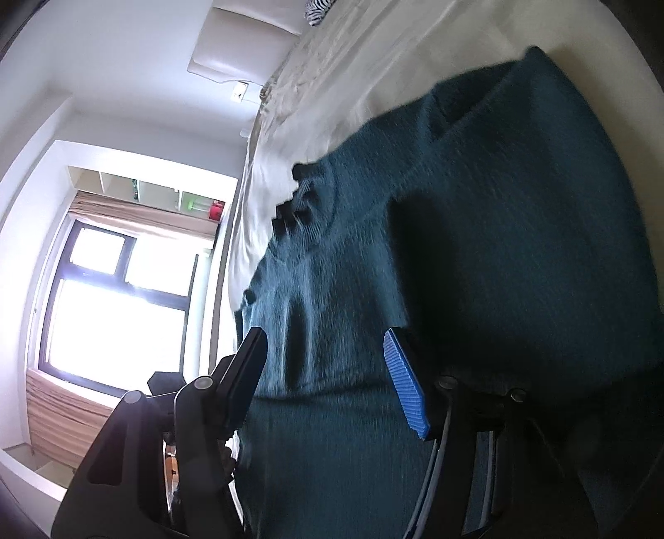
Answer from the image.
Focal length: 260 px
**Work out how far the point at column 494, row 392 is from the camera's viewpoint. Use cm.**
It's 8.4 cm away.

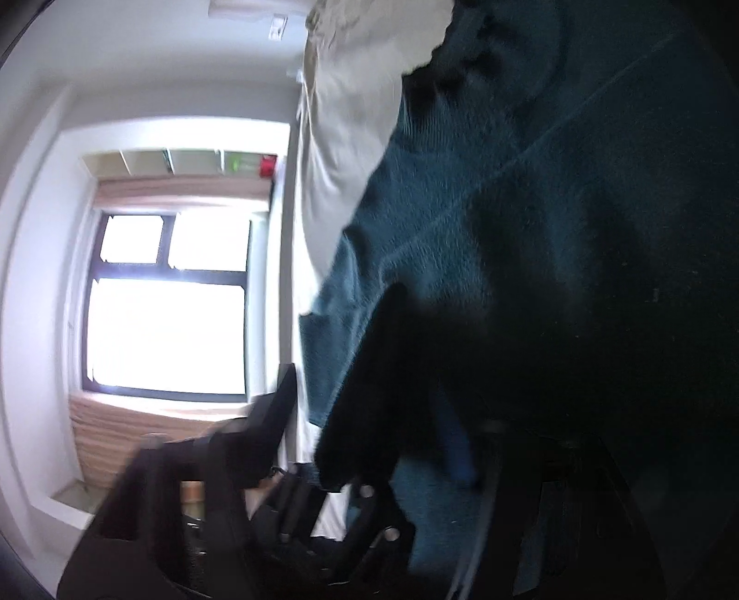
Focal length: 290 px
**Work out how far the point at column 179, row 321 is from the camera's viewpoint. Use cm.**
It's 217.0 cm away.

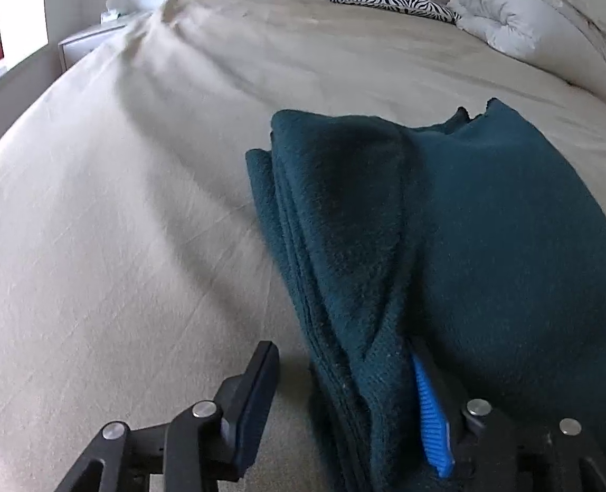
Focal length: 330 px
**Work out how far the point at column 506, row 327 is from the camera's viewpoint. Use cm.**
It's 10.1 cm away.

